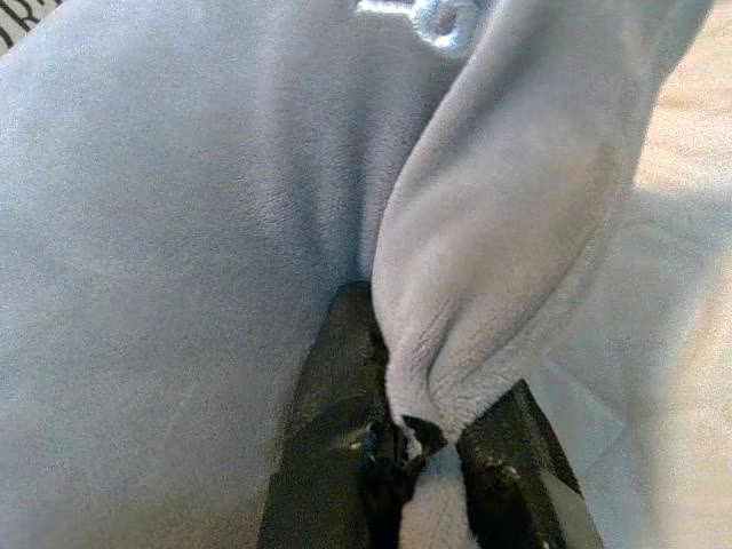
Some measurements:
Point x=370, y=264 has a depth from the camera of 9.2 centimeters.
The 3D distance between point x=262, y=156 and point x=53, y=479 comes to 7.0 centimeters.
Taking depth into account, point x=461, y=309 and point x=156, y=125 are 7.6 centimeters apart.
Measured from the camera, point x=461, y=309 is 6.5 centimeters away.
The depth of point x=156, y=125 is 9.9 centimeters.
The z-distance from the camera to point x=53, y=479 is 8.2 centimeters.
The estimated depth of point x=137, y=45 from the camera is 10.5 centimeters.
